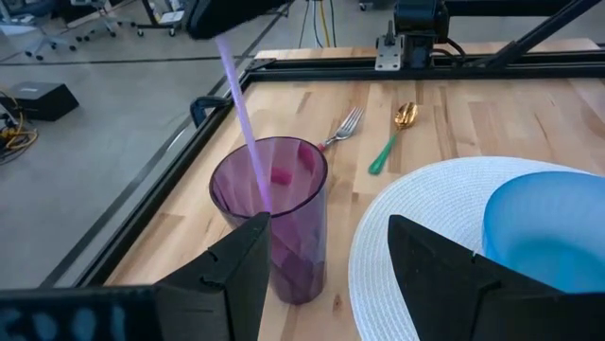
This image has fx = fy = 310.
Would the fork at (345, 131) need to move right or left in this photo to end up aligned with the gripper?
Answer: left
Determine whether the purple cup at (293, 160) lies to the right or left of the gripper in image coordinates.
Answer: left
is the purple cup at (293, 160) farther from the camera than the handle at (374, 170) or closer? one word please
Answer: closer
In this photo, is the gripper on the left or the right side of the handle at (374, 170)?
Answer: left
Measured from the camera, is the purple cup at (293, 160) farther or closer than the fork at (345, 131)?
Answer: closer
